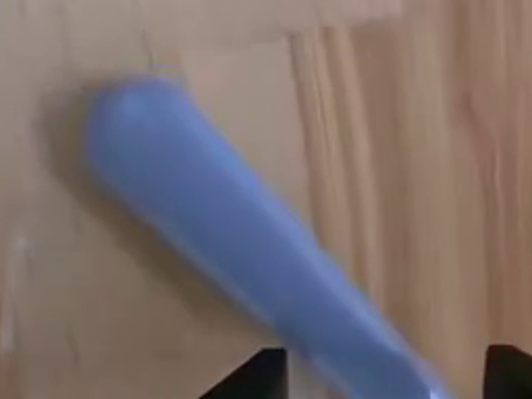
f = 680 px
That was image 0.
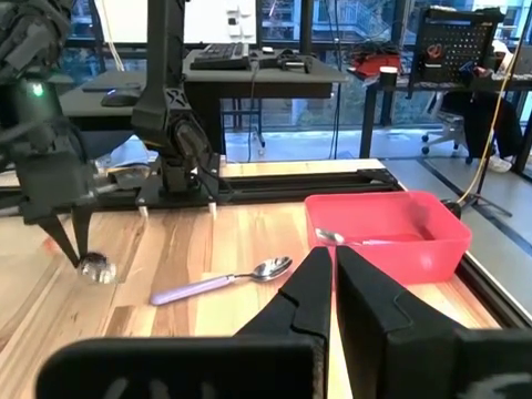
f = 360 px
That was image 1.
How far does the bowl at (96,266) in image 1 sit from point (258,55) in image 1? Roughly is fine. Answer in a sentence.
The distance separating point (258,55) in image 1 and the bowl at (96,266) in image 1 is roughly 42 inches.
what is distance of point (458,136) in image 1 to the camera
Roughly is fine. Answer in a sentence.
Looking through the camera, point (458,136) in image 1 is about 121 inches away.
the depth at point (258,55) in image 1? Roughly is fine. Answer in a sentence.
Seen from the camera, point (258,55) in image 1 lies at a depth of 52 inches.
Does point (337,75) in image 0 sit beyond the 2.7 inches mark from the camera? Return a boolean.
True
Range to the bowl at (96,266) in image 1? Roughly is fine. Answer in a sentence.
Along the camera's viewing axis, the bowl at (96,266) in image 1 is 18 inches out.
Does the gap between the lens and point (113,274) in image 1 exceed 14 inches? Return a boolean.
True
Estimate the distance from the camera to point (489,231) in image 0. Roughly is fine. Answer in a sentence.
Point (489,231) in image 0 sits 5 inches from the camera.
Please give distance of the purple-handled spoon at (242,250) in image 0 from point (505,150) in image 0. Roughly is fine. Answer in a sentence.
The distance from the purple-handled spoon at (242,250) in image 0 to point (505,150) in image 0 is 2 inches.
